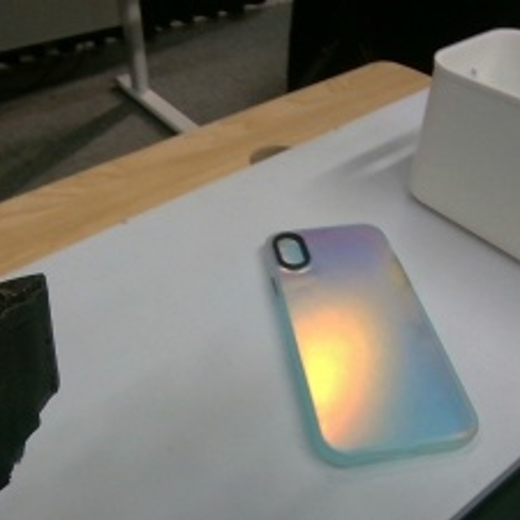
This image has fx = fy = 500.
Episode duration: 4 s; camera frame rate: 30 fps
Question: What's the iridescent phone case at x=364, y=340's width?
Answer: It measures about 8 centimeters.

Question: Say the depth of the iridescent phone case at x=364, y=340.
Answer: 25 centimeters.

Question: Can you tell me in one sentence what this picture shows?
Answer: A shiny, color-shifting phone case lies on a white surface over a wooden desk, with part of a white container at the right and a dark object at the left edge.

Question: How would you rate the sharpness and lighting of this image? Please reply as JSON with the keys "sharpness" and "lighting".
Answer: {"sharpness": "slightly soft", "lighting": "moderate on the tabletop, dim in the background"}

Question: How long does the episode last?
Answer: 4 seconds

